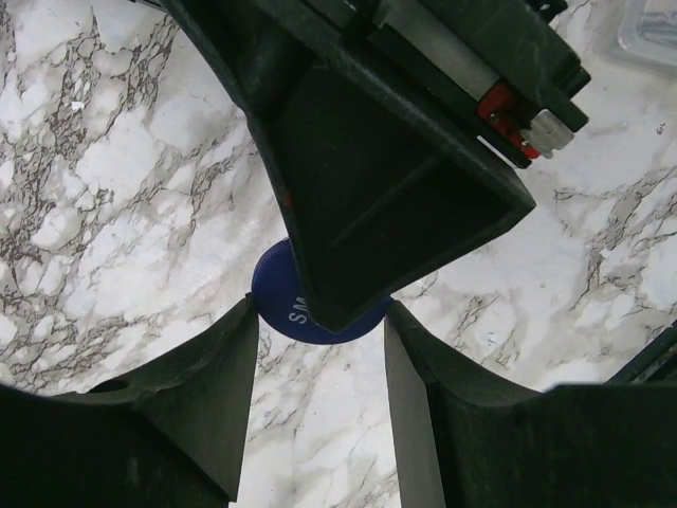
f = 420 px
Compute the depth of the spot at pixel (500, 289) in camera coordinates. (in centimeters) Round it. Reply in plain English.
The spot at pixel (500, 289) sits 28 centimeters from the camera.
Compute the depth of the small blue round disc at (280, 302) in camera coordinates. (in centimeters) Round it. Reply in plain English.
The small blue round disc at (280, 302) sits 14 centimeters from the camera.
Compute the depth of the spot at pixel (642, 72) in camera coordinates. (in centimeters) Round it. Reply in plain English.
The spot at pixel (642, 72) sits 25 centimeters from the camera.
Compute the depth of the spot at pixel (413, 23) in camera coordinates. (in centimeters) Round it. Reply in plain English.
The spot at pixel (413, 23) sits 8 centimeters from the camera.
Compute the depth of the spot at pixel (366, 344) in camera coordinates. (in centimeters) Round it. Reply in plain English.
The spot at pixel (366, 344) sits 29 centimeters from the camera.
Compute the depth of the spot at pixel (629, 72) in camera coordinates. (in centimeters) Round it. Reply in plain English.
The spot at pixel (629, 72) sits 25 centimeters from the camera.
